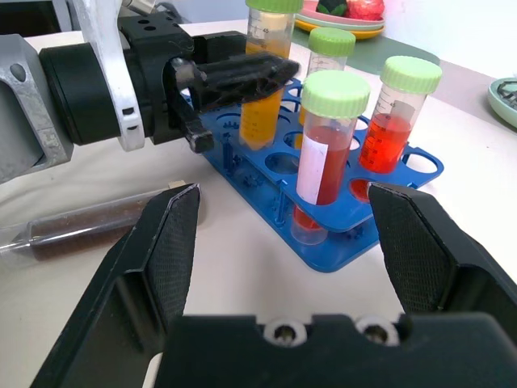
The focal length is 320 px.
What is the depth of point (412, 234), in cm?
7.5
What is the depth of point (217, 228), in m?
0.234
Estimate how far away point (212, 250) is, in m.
0.219
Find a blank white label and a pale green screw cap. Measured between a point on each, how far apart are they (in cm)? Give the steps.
Blank white label: at (313, 158), depth ≈ 17.4 cm
Pale green screw cap: at (334, 93), depth ≈ 15.1 cm
Gap in the image plane ≈ 2.8 cm
Depth gap = 17.4 − 15.1 = 2.3 cm
Straight-line distance = √(gap in the image plane² + depth gap²) = √(2.8² + 2.3²) = 3.6 cm
